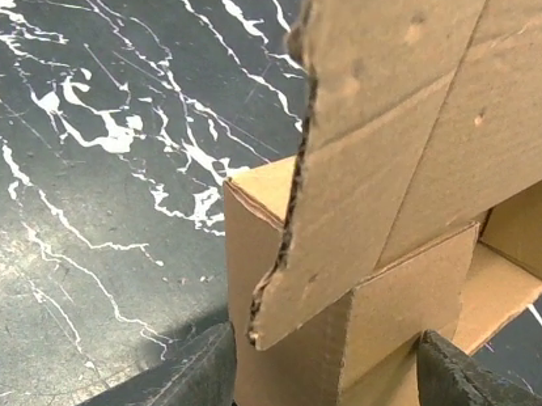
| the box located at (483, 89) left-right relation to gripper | right |
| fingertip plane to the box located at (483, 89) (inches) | 0.2 |
